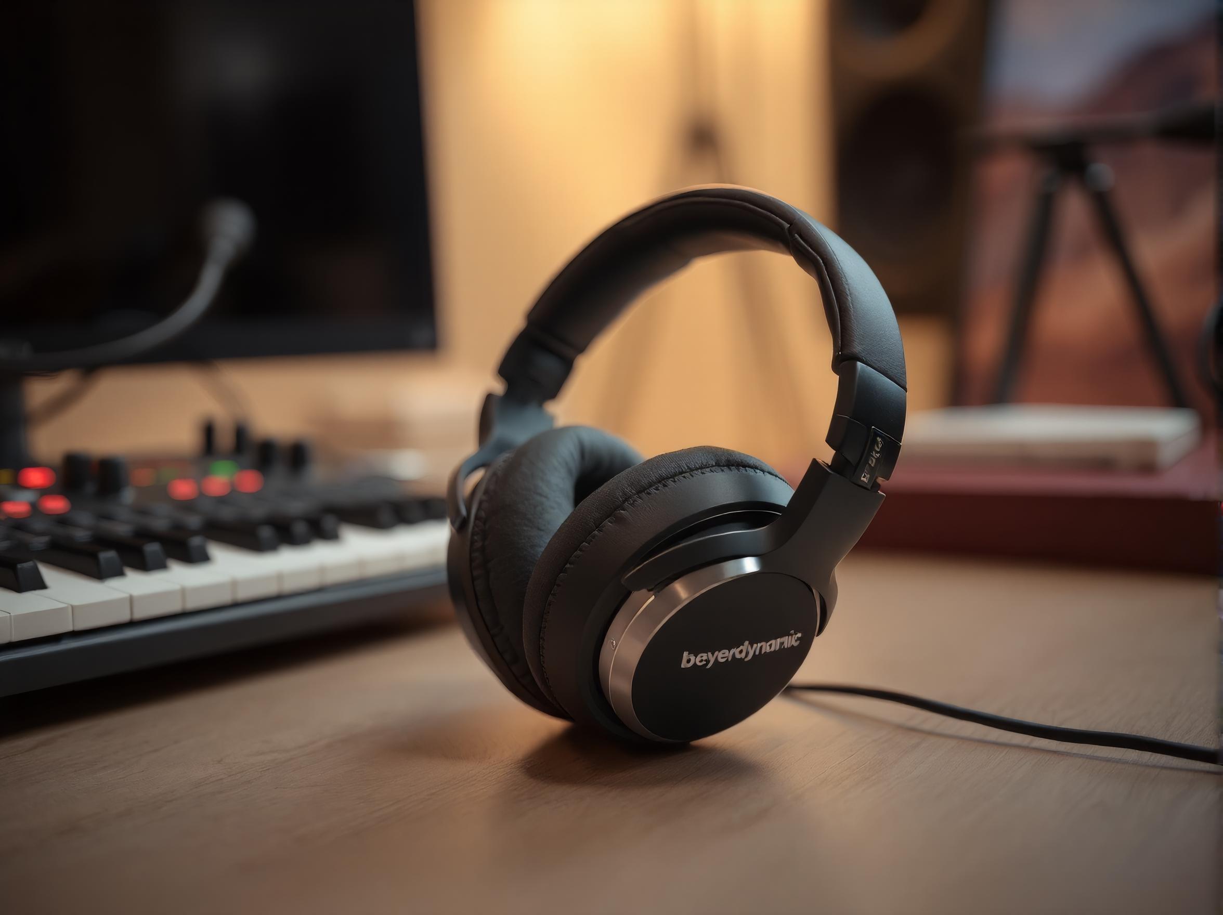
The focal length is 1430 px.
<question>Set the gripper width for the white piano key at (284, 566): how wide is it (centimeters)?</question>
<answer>Just about 2.1 centimeters.</answer>
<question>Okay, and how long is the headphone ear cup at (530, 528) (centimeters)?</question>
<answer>8.9 centimeters end to end.</answer>
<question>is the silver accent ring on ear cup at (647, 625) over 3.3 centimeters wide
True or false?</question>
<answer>true</answer>
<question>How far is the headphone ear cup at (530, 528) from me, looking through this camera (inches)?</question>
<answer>19.8 inches.</answer>
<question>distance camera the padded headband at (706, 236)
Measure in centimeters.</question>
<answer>About 51.3 centimeters from the camera.</answer>
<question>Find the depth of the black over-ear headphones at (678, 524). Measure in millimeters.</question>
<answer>459 millimeters from the camera.</answer>
